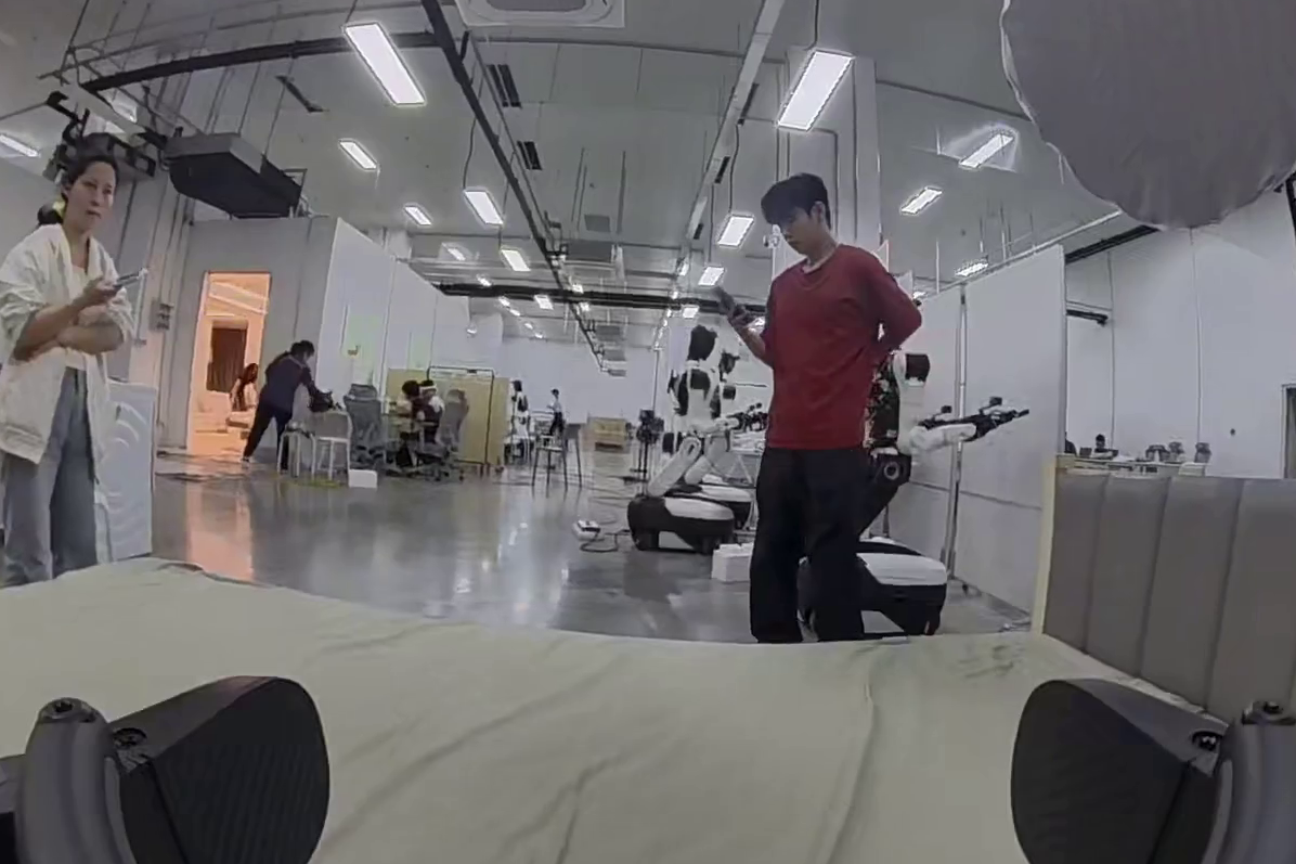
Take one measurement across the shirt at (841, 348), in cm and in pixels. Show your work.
Real size ≈ 68.4 cm
Endpoints: (841, 246), (841, 448)
Size in pixels = 448 - 246 = 202 px
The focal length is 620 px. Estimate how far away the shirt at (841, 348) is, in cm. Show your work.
Distance from the camera = focal length · real size / size in pixels = 620 · 68.4 / 202 = 209.9 cm
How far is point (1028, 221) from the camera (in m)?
7.96
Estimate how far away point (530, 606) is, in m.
2.71
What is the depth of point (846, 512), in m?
2.01
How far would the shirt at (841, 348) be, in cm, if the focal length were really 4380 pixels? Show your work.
Distance from the camera = focal length · real size / size in pixels = 4380 · 68.4 / 202 = 1483.1 cm
